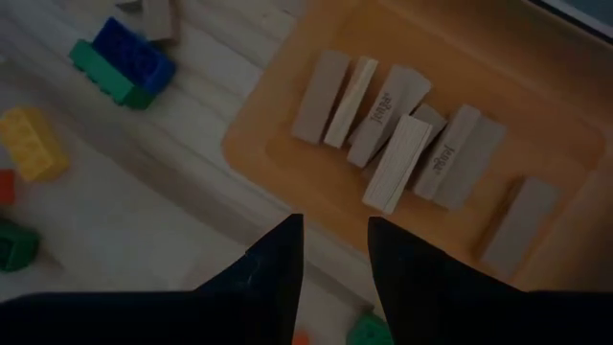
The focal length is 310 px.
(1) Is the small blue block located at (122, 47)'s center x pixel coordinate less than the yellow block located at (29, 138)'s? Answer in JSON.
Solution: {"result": "no"}
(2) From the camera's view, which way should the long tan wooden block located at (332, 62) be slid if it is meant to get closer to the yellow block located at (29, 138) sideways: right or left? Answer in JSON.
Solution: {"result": "left"}
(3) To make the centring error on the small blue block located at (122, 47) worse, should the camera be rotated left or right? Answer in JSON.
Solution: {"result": "right"}
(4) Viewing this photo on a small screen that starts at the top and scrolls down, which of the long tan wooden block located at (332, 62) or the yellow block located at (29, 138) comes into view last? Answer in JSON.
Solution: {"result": "the yellow block"}
